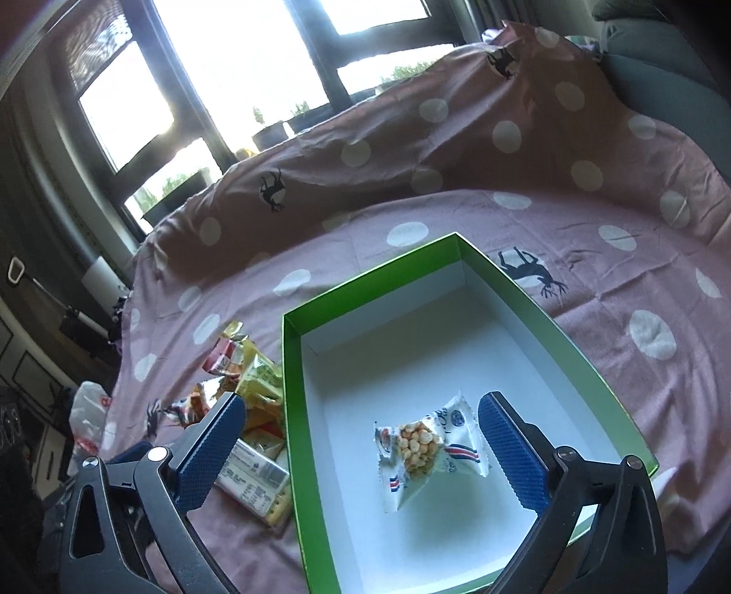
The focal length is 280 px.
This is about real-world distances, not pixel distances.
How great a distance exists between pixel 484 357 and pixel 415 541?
0.17 metres

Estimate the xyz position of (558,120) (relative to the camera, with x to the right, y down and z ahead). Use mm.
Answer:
(382, -376, 354)

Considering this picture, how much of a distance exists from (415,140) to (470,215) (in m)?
0.22

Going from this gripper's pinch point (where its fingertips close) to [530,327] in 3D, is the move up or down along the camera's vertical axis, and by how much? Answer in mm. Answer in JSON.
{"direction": "up", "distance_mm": 25}

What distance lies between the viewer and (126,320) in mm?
567

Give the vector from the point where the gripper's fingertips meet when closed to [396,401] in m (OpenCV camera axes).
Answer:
(0.028, 0.042, 0.111)

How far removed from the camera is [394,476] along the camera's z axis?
0.15 m

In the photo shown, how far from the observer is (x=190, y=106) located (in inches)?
30.28

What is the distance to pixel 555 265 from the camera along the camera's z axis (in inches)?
10.90

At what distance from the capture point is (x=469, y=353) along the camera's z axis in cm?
24.4

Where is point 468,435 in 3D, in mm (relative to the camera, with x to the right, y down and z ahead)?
(65, 77, 156)

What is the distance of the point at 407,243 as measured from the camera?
1.331 feet

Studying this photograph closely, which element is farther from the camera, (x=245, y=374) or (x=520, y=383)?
(x=245, y=374)

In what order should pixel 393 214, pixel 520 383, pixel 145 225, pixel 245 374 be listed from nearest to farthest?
pixel 520 383 < pixel 245 374 < pixel 393 214 < pixel 145 225

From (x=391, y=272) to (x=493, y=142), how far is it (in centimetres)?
39.0

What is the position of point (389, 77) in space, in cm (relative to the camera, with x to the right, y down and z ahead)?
(12.0, -108.8, 96.4)

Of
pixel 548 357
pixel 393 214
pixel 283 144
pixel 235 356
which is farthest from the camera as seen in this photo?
pixel 283 144

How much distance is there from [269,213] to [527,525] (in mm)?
660

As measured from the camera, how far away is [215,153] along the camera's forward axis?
3.200 feet

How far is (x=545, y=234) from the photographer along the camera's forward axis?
0.32 m

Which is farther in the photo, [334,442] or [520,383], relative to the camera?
[334,442]

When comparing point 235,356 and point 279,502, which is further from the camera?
point 235,356

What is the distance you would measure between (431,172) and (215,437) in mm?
539

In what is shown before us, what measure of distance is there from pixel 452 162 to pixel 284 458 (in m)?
0.54

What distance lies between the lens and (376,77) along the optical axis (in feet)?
3.12

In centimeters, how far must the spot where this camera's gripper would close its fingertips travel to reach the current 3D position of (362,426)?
12.3

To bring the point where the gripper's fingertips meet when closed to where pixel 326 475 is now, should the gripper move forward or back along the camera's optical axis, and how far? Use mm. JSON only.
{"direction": "forward", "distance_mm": 64}
